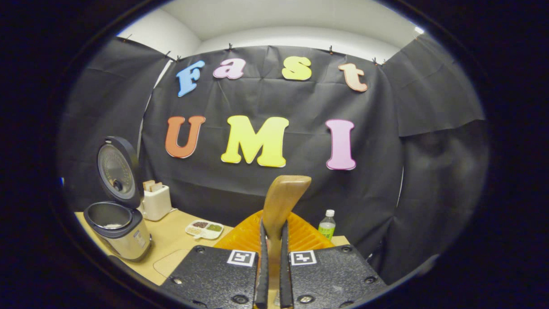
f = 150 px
Of the spot at pixel (258, 221) and the spot at pixel (221, 223), which sits deeper in the scene? The spot at pixel (221, 223).
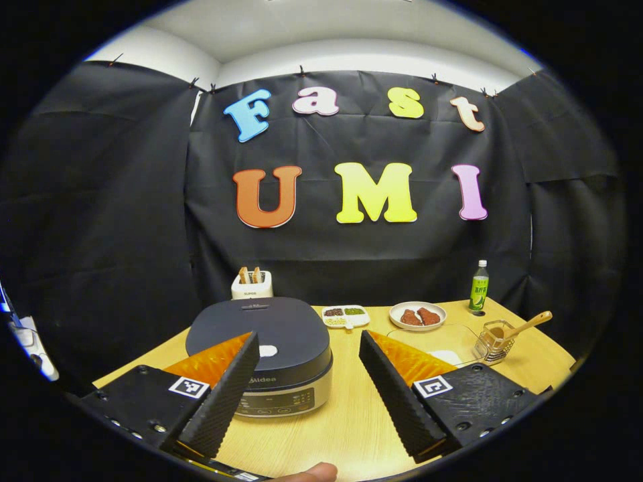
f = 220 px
Of the spot at pixel (468, 134) and the spot at pixel (407, 320), which sits deeper in the scene? The spot at pixel (468, 134).
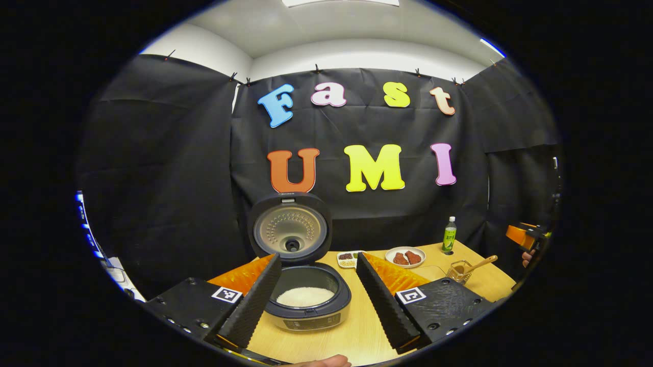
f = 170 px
Of the spot at pixel (455, 233) and the spot at pixel (317, 95), which sits deeper in the scene? The spot at pixel (317, 95).
